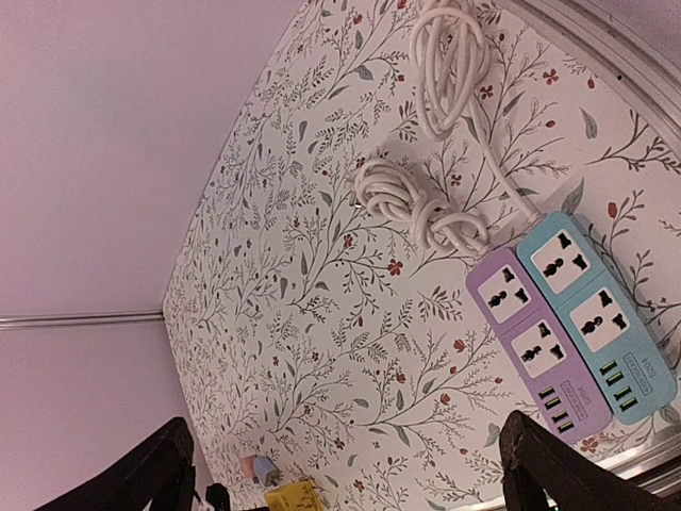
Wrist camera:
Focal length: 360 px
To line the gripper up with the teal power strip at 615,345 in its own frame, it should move 0.180 metres right and 0.047 metres down.
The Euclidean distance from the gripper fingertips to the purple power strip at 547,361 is 0.198 metres.
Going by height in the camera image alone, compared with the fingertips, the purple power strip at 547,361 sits higher.
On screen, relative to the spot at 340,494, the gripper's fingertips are higher.
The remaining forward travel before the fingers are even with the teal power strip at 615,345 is 0.082 metres.
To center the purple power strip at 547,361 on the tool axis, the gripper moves 0.147 metres right and 0.077 metres down.
